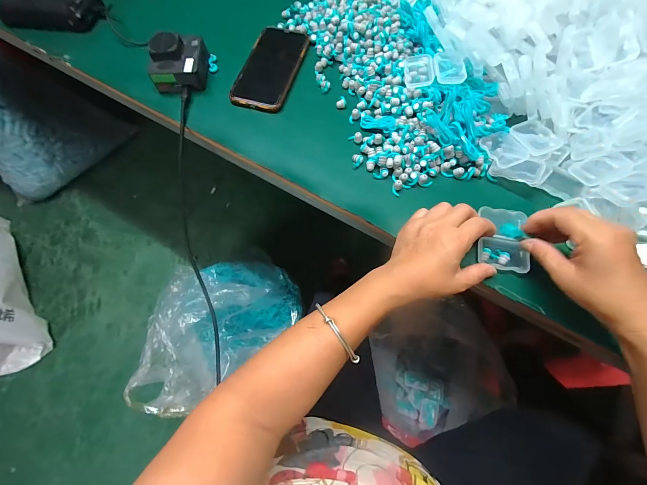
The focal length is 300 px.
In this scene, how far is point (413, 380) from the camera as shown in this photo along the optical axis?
2.338ft

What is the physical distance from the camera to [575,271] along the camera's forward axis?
0.865ft

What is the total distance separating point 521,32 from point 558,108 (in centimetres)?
12.2

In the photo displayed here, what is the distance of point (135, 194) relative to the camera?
3.905 ft

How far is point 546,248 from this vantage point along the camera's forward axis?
292 millimetres

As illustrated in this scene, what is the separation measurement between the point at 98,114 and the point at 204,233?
2.057 ft

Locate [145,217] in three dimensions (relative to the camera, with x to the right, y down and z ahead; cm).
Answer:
(-68.9, -9.8, 114.9)

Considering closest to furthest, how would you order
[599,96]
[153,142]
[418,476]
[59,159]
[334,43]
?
1. [418,476]
2. [599,96]
3. [334,43]
4. [59,159]
5. [153,142]

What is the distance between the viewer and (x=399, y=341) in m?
0.739

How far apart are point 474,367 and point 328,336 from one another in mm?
567

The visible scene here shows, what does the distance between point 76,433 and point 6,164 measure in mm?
869

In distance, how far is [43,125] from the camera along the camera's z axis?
1018 millimetres

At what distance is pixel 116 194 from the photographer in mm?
1183

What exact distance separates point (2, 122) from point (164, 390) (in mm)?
984

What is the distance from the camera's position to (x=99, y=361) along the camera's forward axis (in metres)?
0.950

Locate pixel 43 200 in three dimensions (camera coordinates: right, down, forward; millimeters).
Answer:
(-1073, -161, 1135)

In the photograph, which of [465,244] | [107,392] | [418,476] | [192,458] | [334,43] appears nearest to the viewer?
[192,458]

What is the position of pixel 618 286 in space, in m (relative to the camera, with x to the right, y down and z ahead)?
(0.240, 0.035, 0.241)

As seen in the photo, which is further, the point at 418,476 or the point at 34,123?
the point at 34,123

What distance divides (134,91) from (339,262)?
750mm

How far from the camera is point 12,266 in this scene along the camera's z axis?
0.935 metres

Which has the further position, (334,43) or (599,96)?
(334,43)
